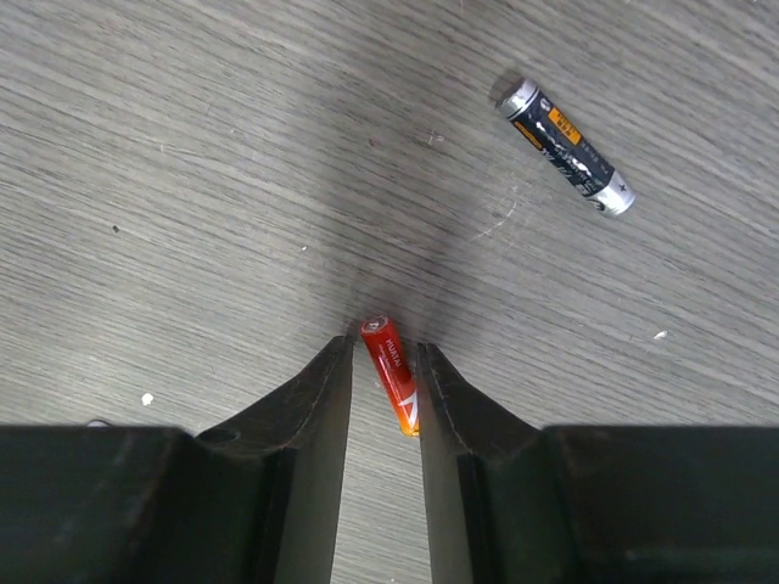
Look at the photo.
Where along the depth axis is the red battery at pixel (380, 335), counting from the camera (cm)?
14.0cm
